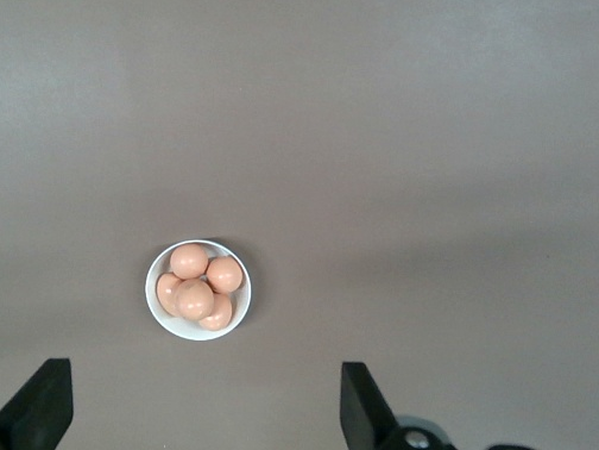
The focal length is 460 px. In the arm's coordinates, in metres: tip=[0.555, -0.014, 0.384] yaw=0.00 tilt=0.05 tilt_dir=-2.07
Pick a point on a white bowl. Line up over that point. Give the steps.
White bowl: pixel (183, 327)
Spot straight below the gripper: (235, 203)
Error right in the image ≈ -0.062 m
Error up in the image ≈ -0.139 m
Image right, in the arm's axes = (cos(yaw), sin(yaw)) = (cos(0.00), sin(0.00)) = (1.000, 0.000)
Image up, in the arm's axes = (-sin(yaw), cos(yaw)) = (0.000, 1.000)
Move = error right * image right + error up * image up = -0.062 * (1.000, 0.000) + (-0.139) * (0.000, 1.000) = (-0.062, -0.139) m
New position = tip + move = (0.555, -0.014) + (-0.062, -0.139) = (0.493, -0.153) m
Length of the move = sqrt((-0.062)^2 + (-0.139)^2) = 0.152 m
Lined up before moving (within 0.02 m)? 0.152 >= 0.02, so no
